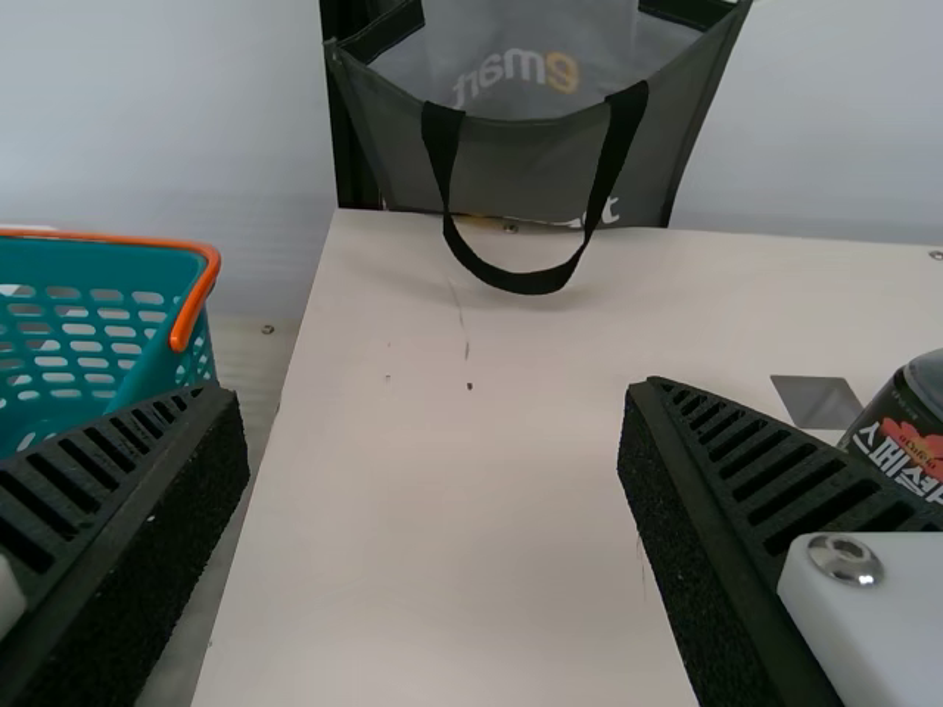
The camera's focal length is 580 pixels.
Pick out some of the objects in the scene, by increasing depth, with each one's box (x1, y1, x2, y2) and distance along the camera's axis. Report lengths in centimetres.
dark labeled can: [838, 349, 943, 505]; 27.4 cm
gray tote bag: [326, 0, 751, 295]; 34.1 cm
teal plastic basket: [0, 230, 220, 458]; 47.2 cm

